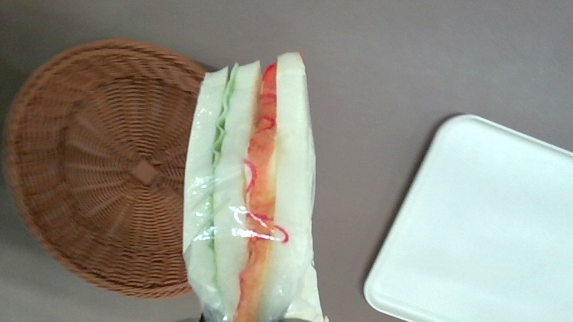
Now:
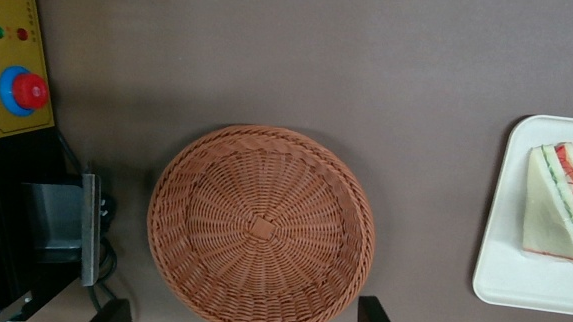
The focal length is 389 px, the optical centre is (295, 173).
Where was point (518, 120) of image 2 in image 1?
[450, 116]
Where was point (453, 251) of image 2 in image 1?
[352, 246]
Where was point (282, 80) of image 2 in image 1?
[201, 5]
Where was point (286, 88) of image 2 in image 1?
[204, 16]
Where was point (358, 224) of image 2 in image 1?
hidden
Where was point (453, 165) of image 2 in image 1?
[371, 151]
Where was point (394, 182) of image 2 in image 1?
hidden
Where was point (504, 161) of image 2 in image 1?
[426, 159]
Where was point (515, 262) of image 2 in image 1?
[414, 272]
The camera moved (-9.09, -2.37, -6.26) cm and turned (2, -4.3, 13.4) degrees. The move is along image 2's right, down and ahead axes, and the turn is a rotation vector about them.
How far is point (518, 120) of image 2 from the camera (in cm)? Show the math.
In image 1: (450, 116)
Lens distortion: small
With the camera's turn undone = (450, 116) rotated by (-2, 4.3, -13.4) degrees = (467, 89)
Disparity in x = 467 - 518 = -51 px
Pixels from centre = 467 - 295 = 172 px
Depth = (focal length × move right - pixels from centre × move ahead) / disparity = (389 × (-9.09) - 172 × (-6.26)) / (-51) = (-3536.01 - (-1076.72)) / (-51) = -2459.29 / (-51) = 48.2 cm
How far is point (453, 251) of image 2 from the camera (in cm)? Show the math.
In image 1: (352, 246)
Lens distortion: small
With the camera's turn undone = (352, 246) rotated by (-2, 4.3, -13.4) degrees = (400, 242)
Disparity in x = 400 - 453 = -53 px
Pixels from centre = 400 - 295 = 105 px
Depth = (focal length × move right - pixels from centre × move ahead) / disparity = (389 × (-9.09) - 105 × (-6.26)) / (-53) = (-3536.01 - (-657.3)) / (-53) = -2878.71 / (-53) = 54.3 cm
